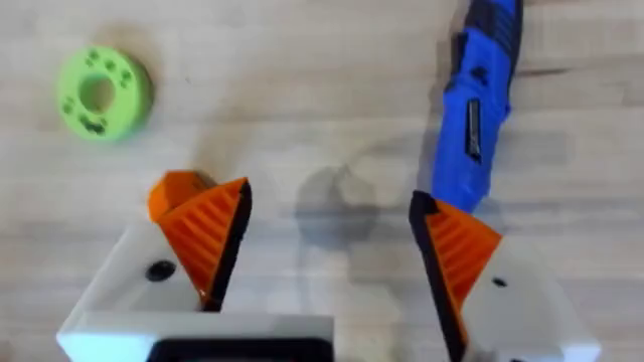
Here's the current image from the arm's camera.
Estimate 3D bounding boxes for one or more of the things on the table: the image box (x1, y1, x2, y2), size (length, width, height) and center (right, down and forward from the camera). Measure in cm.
1. green ring: [57, 46, 152, 141]; [8.8, 8.7, 2.0]; [-21.0, -8.3, 36.2] cm

